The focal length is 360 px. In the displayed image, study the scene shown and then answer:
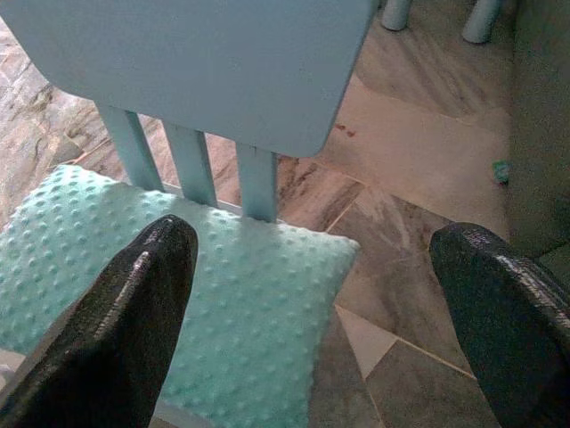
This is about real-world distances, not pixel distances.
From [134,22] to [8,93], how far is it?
1.093m

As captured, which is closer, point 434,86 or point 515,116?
point 515,116

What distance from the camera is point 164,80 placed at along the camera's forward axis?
329 millimetres

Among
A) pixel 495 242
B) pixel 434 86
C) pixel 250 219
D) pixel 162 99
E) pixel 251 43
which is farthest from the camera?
pixel 434 86

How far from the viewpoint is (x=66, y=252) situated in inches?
16.07

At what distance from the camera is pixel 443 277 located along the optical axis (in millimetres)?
98

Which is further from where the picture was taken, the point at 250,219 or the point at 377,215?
the point at 377,215

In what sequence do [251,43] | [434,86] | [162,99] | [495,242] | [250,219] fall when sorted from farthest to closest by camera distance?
[434,86], [250,219], [162,99], [251,43], [495,242]

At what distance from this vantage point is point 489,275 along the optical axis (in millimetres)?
75

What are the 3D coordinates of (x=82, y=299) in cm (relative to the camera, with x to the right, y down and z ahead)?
(-3.6, 1.5, 6.4)

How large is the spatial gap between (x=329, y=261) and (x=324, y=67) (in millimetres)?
228

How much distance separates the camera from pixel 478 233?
0.283 ft

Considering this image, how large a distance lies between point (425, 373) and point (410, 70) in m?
0.843

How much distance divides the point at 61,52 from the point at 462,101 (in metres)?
1.001

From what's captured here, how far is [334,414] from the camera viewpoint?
669 mm

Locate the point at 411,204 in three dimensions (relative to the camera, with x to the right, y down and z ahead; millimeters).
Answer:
(305, -25, 874)

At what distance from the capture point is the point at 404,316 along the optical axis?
751 mm

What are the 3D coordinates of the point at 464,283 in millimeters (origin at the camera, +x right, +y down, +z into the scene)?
(43, 16, 86)

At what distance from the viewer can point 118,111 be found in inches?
16.31

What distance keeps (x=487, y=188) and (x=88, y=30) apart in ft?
2.914

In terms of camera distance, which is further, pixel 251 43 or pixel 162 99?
pixel 162 99

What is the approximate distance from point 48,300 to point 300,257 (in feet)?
0.912

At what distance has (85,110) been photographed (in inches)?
41.13
